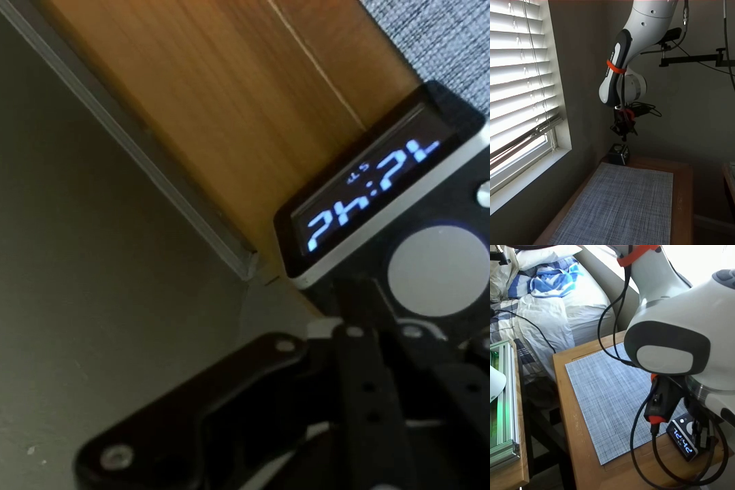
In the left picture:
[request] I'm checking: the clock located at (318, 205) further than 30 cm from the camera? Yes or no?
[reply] no
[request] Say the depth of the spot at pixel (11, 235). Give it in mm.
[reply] 482 mm
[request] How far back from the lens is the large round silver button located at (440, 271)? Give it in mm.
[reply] 192 mm
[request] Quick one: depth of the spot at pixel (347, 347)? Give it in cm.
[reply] 11.9 cm
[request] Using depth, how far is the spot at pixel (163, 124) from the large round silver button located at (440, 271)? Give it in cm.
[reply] 14.9 cm
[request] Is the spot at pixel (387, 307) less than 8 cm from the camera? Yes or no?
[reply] no
